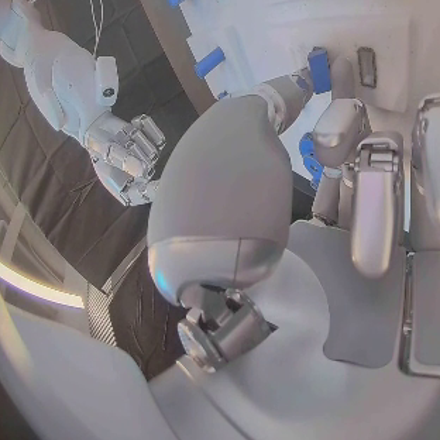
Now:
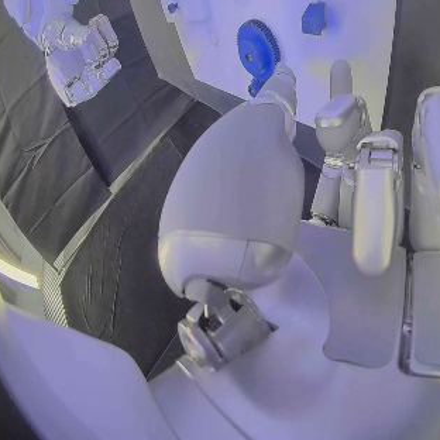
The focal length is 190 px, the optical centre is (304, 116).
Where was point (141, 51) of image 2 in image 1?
[178, 86]
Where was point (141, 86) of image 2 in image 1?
[180, 119]
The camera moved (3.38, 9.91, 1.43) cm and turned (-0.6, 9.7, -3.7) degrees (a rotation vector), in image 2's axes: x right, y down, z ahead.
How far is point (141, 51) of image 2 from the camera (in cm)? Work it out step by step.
Match in image 1: (178, 86)
Lens distortion: too large to triangulate
Depth ≈ 87.4 cm
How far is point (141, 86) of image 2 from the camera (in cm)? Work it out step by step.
Match in image 1: (180, 119)
Lens distortion: too large to triangulate
Depth ≈ 94.1 cm
